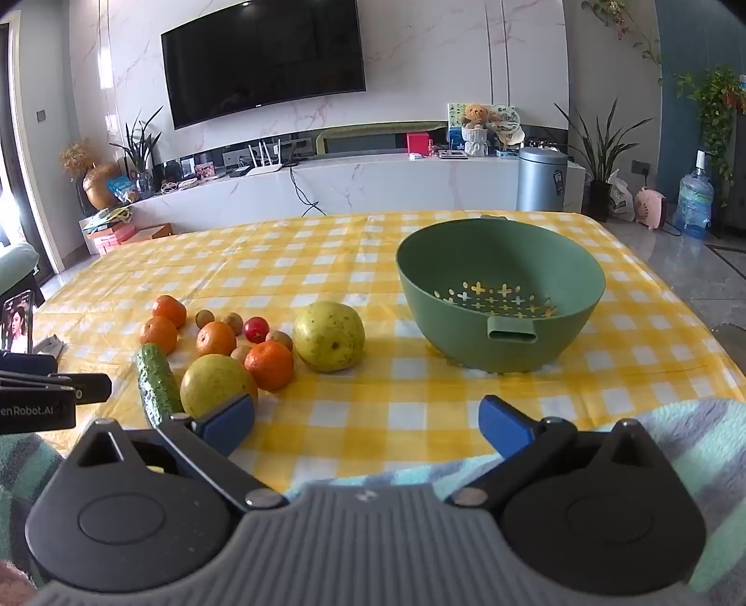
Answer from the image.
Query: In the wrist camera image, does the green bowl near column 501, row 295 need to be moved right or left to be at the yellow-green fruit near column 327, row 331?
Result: left
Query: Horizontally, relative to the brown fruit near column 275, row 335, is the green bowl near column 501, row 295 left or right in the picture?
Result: right
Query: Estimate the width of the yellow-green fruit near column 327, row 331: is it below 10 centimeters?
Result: Yes.
